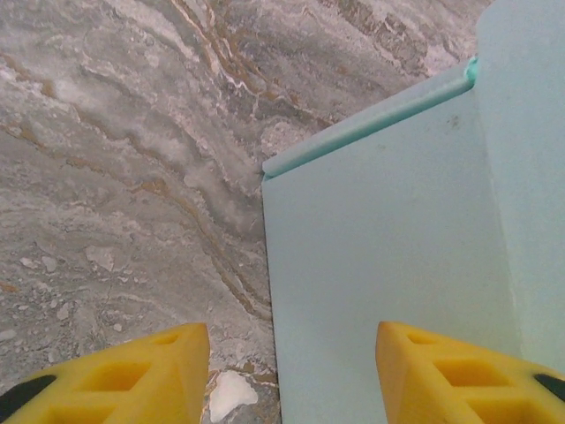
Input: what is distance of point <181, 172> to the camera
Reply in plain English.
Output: It's 14.8 centimeters away.
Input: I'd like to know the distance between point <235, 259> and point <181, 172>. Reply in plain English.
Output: My estimate is 4.4 centimeters.
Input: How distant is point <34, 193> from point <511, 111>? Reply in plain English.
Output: The distance is about 14.9 centimeters.
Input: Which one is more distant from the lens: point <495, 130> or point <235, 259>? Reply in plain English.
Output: That would be point <235, 259>.
